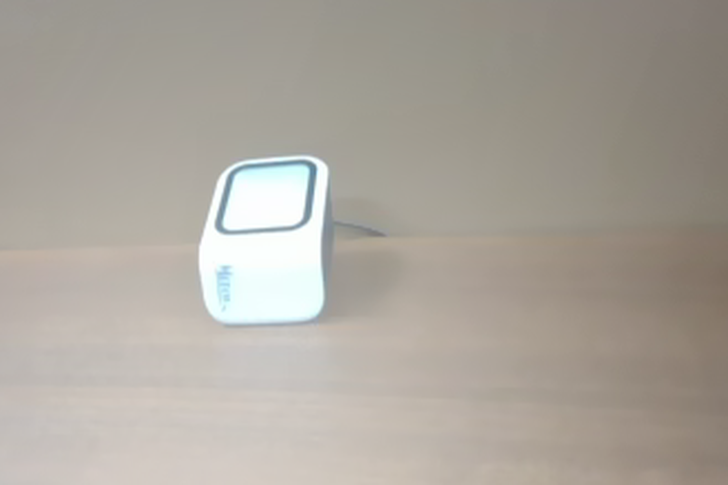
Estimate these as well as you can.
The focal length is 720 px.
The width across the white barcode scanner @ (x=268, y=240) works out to 94 mm.
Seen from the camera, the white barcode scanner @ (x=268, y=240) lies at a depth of 503 mm.
